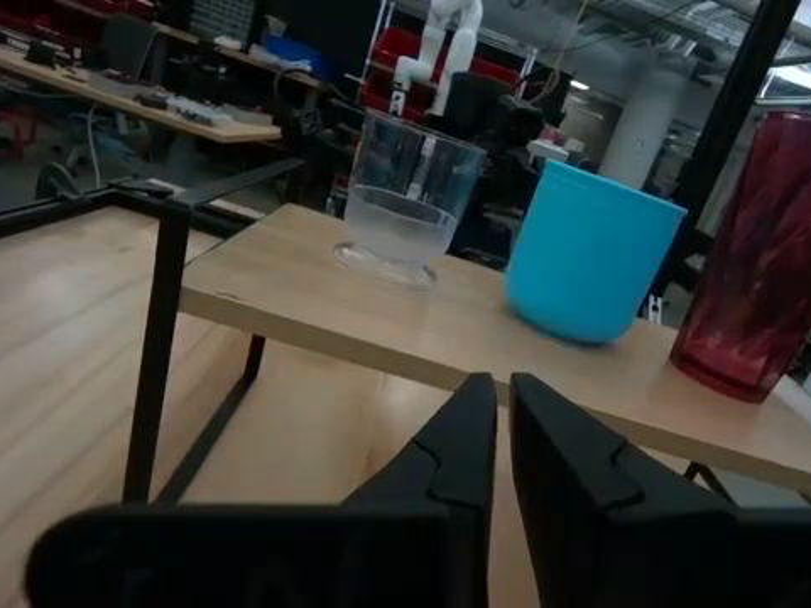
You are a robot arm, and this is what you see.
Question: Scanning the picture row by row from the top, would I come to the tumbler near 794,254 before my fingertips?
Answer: yes

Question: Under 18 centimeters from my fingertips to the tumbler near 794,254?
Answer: no

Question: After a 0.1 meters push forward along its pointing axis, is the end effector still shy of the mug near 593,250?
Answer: yes

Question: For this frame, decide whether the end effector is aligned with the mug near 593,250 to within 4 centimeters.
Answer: no

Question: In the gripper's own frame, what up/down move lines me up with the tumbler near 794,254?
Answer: down: 2.2 centimeters

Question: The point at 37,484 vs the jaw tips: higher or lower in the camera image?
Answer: lower

